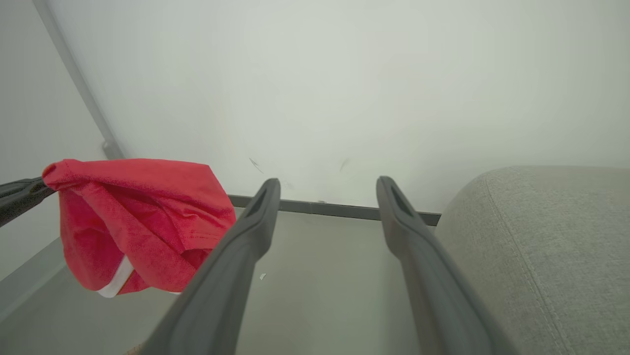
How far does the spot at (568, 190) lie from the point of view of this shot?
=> That's 258 mm.
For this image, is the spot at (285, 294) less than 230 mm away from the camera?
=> No
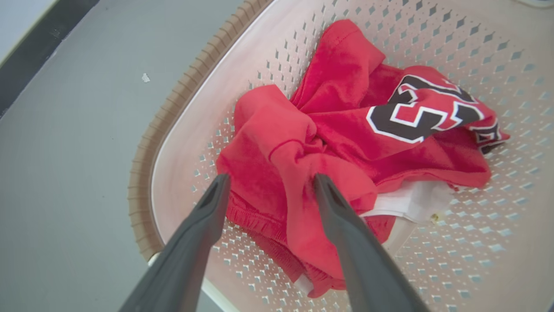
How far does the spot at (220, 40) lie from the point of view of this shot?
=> That's 131 mm.
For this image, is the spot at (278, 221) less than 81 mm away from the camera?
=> No
